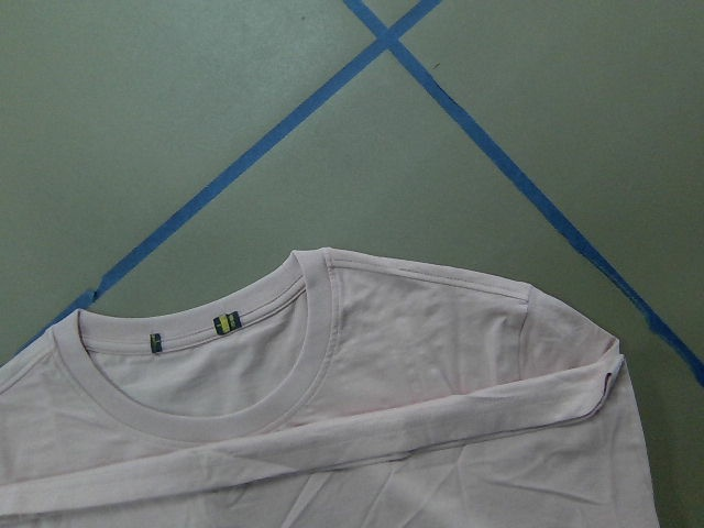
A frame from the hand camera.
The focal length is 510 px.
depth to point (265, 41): 14.1 in
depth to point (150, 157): 13.9 in
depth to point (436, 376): 12.8 in
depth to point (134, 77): 14.2 in
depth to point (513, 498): 12.3 in
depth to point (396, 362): 12.9 in
